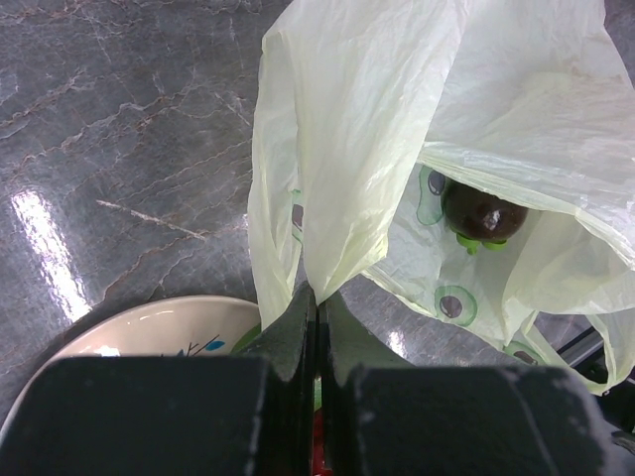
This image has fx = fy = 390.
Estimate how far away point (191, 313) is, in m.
0.25
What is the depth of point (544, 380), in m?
0.03
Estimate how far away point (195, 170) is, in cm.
24.0
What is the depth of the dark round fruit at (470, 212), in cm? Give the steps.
Physical size ≈ 6.4 cm
Endpoints: (441, 202), (517, 230)
Size in pixels = √((517 − 441)² + (230 − 202)²) = 81 px
Depth = focal length × physical size ÷ size in pixels = 390 × 6.4 ÷ 81 = 30.8 cm
